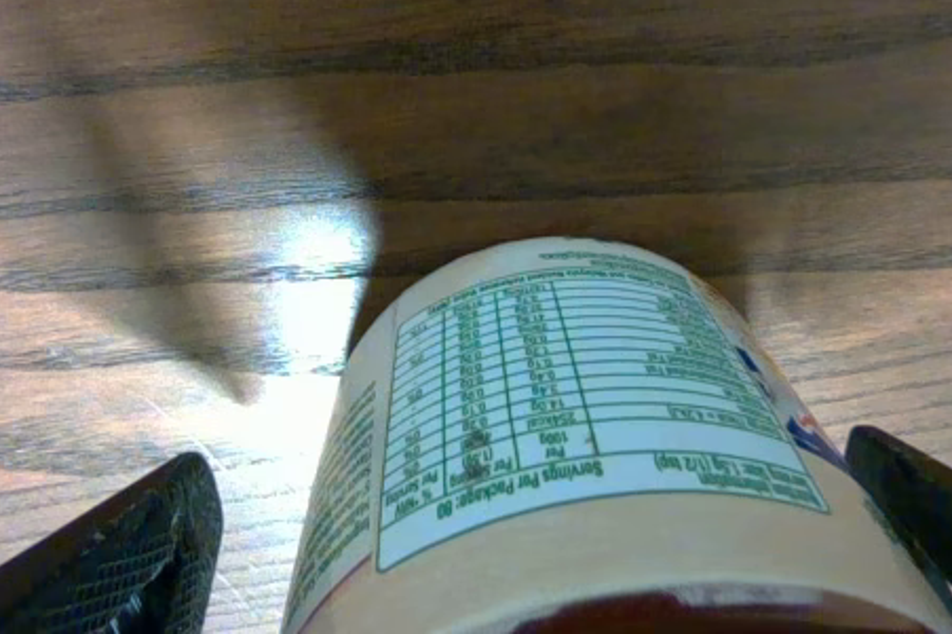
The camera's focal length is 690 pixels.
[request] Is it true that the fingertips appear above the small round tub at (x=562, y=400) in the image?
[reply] No.
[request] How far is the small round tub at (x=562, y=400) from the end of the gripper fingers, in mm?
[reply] 33 mm.
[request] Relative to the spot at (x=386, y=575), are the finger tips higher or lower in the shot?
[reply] Higher.
